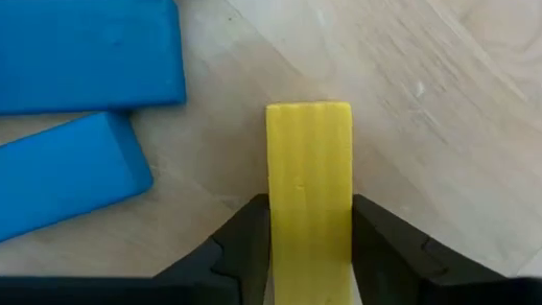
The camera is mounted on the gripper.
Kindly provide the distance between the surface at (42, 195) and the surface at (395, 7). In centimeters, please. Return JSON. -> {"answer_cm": 11.6}
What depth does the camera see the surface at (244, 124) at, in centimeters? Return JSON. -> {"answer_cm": 10.7}
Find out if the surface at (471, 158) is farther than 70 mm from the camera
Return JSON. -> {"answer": true}
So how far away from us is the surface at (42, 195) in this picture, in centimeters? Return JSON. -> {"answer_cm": 9.2}
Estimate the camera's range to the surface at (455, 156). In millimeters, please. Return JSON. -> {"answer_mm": 112}
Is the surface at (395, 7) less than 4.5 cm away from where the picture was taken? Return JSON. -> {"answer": false}
